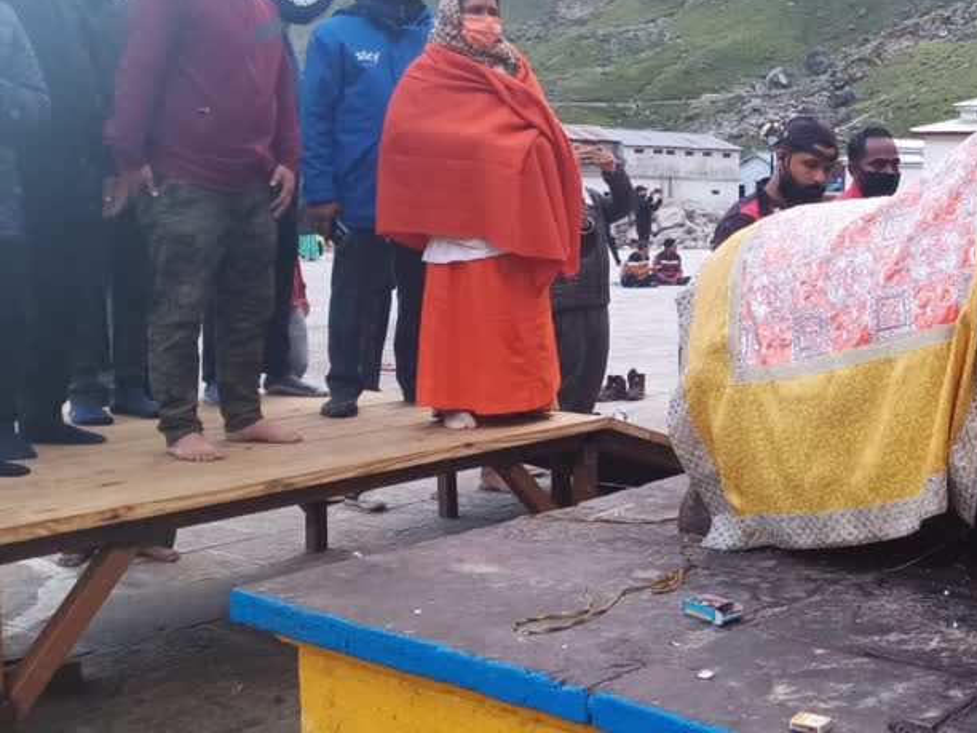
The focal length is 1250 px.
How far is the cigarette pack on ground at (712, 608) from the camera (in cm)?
259.6
